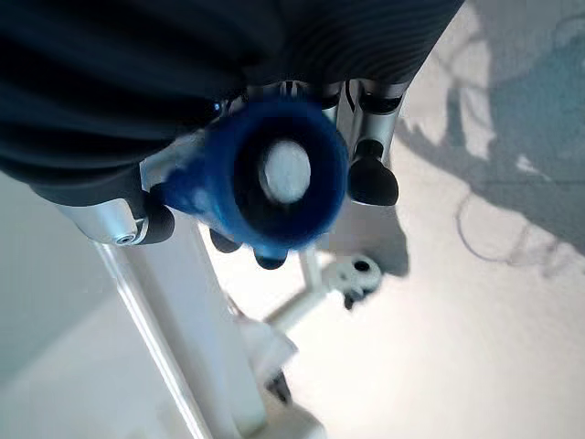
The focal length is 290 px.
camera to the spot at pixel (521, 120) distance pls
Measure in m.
0.385

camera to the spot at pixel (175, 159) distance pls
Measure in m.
0.084

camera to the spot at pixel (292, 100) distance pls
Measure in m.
0.062

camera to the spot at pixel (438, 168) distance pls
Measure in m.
0.468

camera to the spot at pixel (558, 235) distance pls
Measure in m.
0.404

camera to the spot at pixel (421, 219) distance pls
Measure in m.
0.515

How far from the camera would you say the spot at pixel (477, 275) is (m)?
0.498

